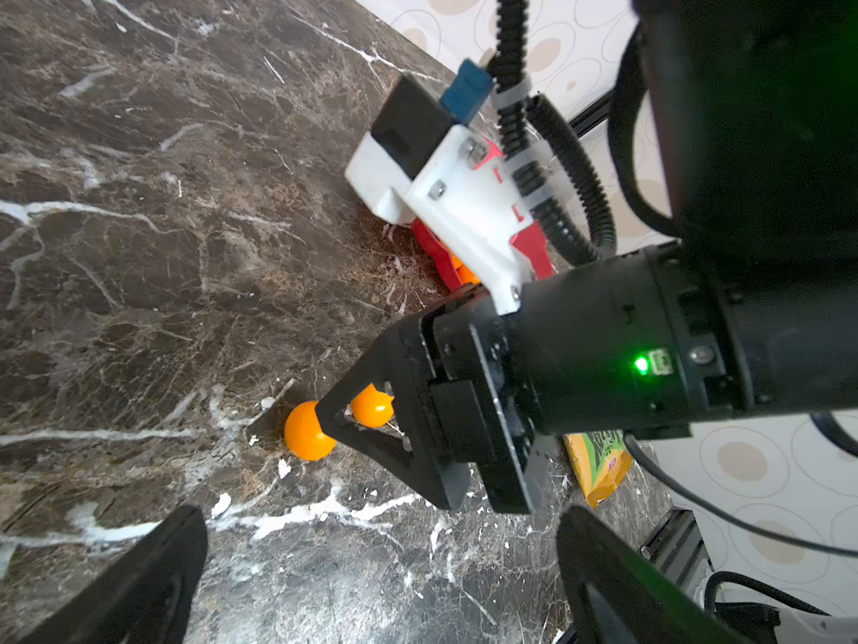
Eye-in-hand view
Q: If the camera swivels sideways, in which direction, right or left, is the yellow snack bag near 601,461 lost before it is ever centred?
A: left
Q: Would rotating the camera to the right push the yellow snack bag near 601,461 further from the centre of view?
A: no
